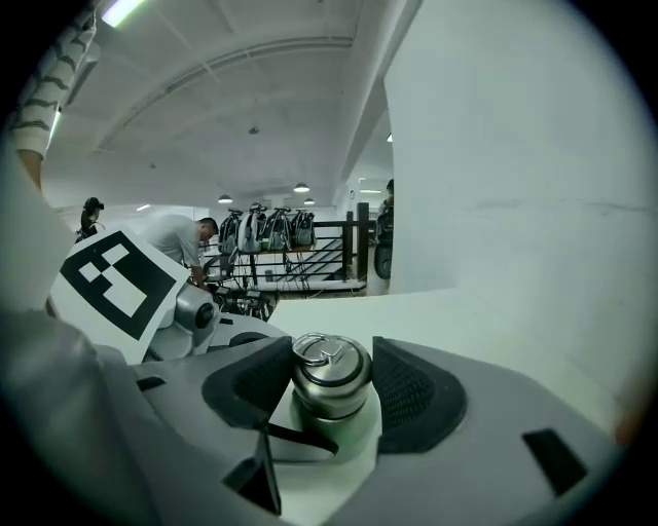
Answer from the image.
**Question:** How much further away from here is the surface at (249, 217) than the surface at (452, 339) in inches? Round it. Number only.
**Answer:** 48

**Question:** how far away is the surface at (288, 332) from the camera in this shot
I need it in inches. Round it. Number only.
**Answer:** 12

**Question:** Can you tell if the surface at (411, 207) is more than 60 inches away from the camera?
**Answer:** No

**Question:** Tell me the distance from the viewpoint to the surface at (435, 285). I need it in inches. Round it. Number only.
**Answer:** 23

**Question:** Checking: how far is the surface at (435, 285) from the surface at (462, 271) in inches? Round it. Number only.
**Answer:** 6

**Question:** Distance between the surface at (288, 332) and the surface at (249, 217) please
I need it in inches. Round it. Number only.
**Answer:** 60

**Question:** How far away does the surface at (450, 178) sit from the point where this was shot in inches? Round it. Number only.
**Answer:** 18

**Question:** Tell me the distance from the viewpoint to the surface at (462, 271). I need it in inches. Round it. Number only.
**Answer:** 17

